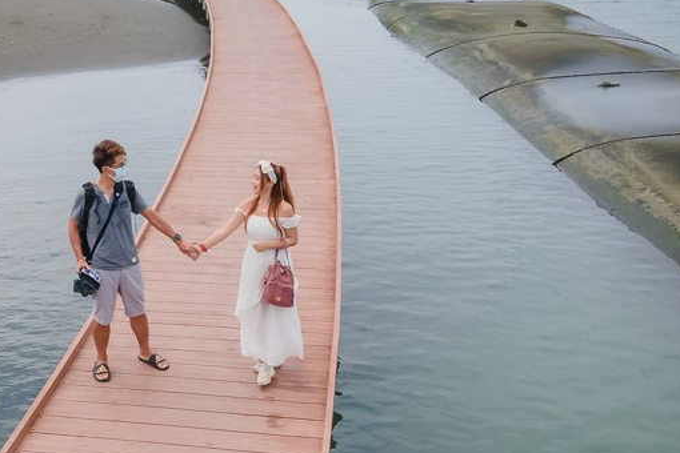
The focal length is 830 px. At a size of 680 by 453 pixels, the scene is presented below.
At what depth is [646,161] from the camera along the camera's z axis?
632 inches

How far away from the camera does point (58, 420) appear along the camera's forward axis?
726 centimetres

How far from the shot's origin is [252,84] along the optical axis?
1902 centimetres

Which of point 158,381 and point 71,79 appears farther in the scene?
point 71,79

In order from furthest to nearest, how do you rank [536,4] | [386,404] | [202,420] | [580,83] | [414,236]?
[536,4]
[580,83]
[414,236]
[386,404]
[202,420]

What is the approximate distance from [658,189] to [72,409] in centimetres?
1109

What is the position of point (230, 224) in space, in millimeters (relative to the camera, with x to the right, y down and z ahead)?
(-1035, -18, 7729)

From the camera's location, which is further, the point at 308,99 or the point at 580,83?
the point at 580,83

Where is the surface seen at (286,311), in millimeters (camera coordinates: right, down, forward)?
(-514, 797, 7779)

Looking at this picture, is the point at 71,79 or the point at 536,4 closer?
the point at 71,79

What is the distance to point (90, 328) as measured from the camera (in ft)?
28.8

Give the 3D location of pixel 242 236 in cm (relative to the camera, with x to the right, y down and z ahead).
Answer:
(-140, 14, 1170)

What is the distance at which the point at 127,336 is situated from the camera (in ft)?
29.0

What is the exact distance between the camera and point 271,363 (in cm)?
787

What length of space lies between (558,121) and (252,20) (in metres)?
11.1

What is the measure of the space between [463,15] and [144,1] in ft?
42.4

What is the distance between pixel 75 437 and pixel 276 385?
6.59ft

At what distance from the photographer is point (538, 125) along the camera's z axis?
19.6 meters

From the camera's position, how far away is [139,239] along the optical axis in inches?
428

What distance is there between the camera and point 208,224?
11875 mm

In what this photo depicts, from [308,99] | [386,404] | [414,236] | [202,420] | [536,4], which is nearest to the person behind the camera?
[202,420]

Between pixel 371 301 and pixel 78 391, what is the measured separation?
4.93 m

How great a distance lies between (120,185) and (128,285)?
938mm
